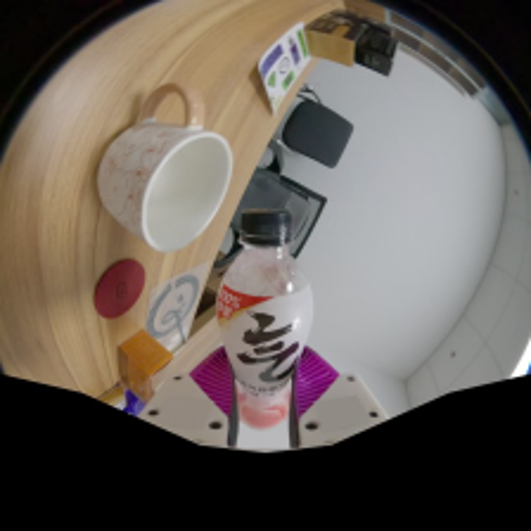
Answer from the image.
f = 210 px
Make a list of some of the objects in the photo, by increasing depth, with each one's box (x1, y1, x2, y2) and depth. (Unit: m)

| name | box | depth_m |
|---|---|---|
| white ceramic mug | [97, 83, 232, 251] | 0.170 |
| red round coaster | [95, 258, 145, 318] | 0.209 |
| orange box | [119, 330, 173, 403] | 0.255 |
| black chair | [282, 85, 353, 168] | 1.023 |

